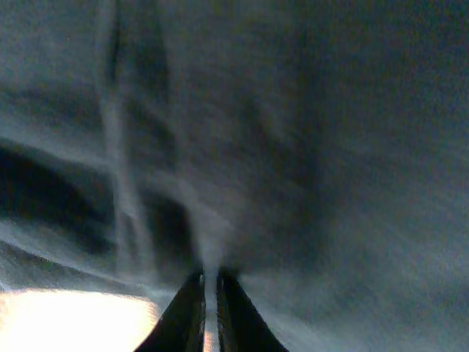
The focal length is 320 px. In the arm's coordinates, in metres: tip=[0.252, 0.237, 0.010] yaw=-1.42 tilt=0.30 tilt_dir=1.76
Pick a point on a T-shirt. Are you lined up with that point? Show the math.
T-shirt: at (149, 141)
Where the gripper would land: (218, 269)
Gap right in the picture ≈ -0.020 m
Gap up in the picture ≈ 0.043 m
Picture right, in the arm's axes = (cos(yaw), sin(yaw)) = (cos(-1.42), sin(-1.42)) = (0.150, -0.989)
Picture up, in the arm's axes = (-sin(yaw), cos(yaw)) = (0.989, 0.150)
Move = gap right × picture right + gap up × picture up = -0.020 × (0.150, -0.989) + 0.043 × (0.989, 0.150) = (0.040, 0.026) m
New position = tip + move = (0.252, 0.237) + (0.040, 0.026) = (0.292, 0.263) m
Distance to move = √(0.040² + 0.026²) = 0.048 m
Lined up (within 0.02 m)? 0.048 ≥ 0.02, so no
